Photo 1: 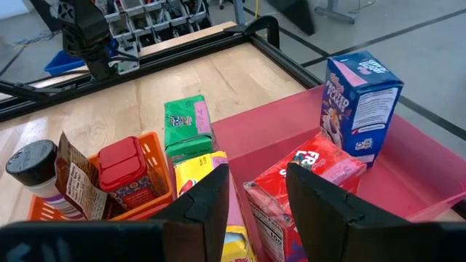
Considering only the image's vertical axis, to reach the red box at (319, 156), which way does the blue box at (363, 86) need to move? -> Down
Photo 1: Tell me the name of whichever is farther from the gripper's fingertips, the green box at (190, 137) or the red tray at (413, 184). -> The red tray
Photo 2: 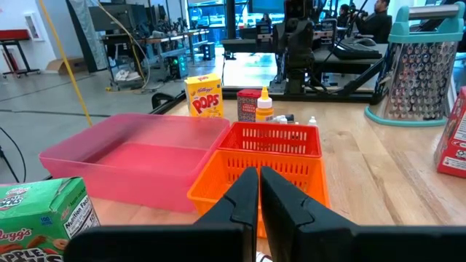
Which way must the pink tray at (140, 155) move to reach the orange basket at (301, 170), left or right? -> Right
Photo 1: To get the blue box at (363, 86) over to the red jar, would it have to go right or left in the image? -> Left
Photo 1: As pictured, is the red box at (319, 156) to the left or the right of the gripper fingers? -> Right
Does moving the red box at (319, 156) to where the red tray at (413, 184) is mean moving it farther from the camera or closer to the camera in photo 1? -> Farther
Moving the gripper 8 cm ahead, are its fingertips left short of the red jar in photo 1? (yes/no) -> Yes
